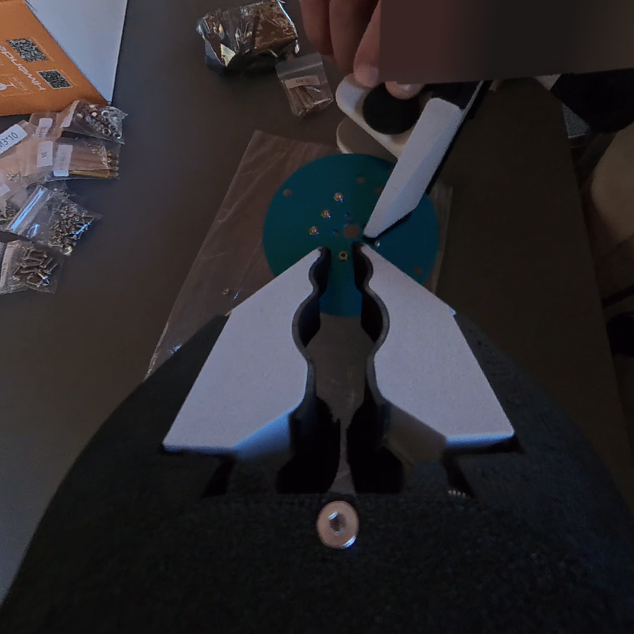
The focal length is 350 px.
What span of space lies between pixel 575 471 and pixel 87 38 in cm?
41.0

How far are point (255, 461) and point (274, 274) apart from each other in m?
0.099

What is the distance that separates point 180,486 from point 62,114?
359 mm

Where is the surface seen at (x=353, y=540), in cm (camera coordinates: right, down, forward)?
(0.6, 3.1, 5.4)

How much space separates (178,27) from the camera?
32.3 cm

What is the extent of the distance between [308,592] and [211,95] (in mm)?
354

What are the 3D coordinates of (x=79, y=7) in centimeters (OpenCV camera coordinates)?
(-18.9, -25.1, 27.3)

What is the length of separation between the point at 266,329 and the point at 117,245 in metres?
0.234

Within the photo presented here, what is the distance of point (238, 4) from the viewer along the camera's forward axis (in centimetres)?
32.3

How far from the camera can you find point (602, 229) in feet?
0.823

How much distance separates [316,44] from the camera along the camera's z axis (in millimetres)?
176

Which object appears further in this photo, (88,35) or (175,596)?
(88,35)

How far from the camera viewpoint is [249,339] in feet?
0.295

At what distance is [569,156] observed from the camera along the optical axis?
0.253 meters

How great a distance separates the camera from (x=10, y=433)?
0.817ft

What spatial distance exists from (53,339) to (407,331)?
0.267 metres

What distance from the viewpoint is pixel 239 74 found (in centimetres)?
30.2

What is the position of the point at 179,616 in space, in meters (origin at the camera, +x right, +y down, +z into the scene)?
(-0.016, 0.035, 0.047)

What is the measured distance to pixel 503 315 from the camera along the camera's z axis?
0.233 metres

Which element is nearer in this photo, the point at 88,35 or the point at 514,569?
the point at 514,569
